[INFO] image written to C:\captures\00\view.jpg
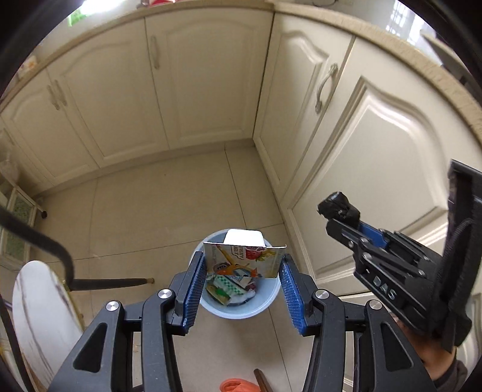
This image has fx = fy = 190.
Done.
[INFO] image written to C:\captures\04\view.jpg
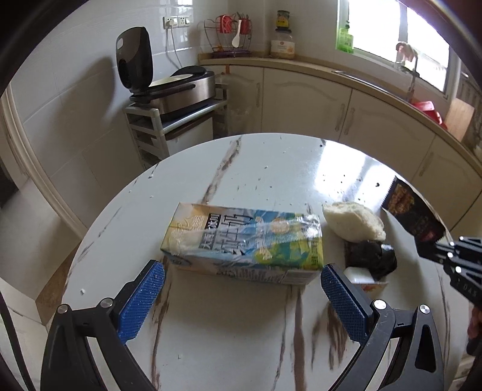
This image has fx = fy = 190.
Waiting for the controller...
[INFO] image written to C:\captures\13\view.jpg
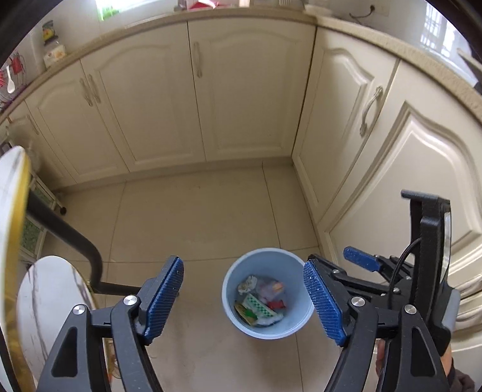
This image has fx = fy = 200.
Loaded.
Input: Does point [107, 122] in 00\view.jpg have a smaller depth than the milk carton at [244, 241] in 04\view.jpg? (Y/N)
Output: N
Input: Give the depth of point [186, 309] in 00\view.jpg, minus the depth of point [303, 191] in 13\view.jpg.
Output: -87.2 cm
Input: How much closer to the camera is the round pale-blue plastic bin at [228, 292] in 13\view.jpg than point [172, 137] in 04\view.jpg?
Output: 19.4 cm
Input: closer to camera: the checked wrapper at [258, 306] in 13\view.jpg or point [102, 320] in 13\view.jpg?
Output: Point [102, 320] in 13\view.jpg
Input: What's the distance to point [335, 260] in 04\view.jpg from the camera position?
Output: 17.1 cm
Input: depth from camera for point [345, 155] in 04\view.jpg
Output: 29.0 cm
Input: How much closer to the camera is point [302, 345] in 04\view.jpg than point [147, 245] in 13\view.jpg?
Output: 66.0 cm
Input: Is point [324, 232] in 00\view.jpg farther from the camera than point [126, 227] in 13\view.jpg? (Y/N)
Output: N
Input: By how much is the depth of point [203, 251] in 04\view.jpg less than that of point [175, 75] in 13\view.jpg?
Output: 45.1 cm
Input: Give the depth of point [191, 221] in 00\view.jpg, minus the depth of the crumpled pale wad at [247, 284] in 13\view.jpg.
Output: 19.9 cm
